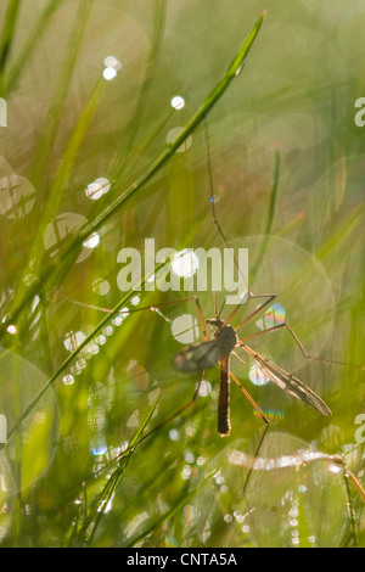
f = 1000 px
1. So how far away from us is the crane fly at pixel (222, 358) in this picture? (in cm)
About 18.8 centimeters.
